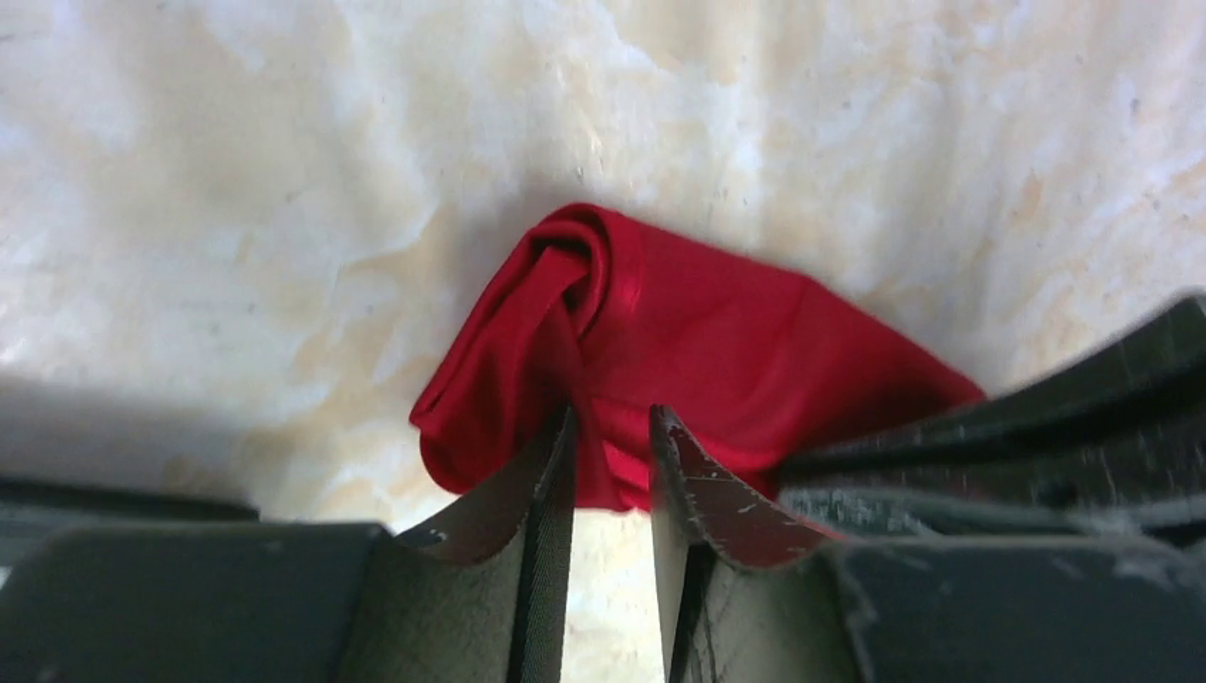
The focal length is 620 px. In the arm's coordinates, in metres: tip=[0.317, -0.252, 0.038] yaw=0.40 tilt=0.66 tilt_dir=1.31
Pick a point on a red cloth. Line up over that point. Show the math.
Red cloth: pixel (626, 320)
Where the gripper would land: (584, 392)
Gap right in the picture ≈ 0.011 m
Gap up in the picture ≈ 0.019 m
Picture right, in the arm's axes = (cos(yaw), sin(yaw)) = (cos(0.40), sin(0.40)) = (0.921, 0.389)
Picture up, in the arm's axes = (-sin(yaw), cos(yaw)) = (-0.389, 0.921)
Move = gap right · picture right + gap up · picture up = 0.011 · (0.921, 0.389) + 0.019 · (-0.389, 0.921) = (0.003, 0.022) m
New position = tip + move = (0.317, -0.252) + (0.003, 0.022) = (0.320, -0.230) m
Length of the move = √(0.003² + 0.022²) = 0.022 m
Lined up before the move (within 0.02 m)? 0.022 ≥ 0.02, so no
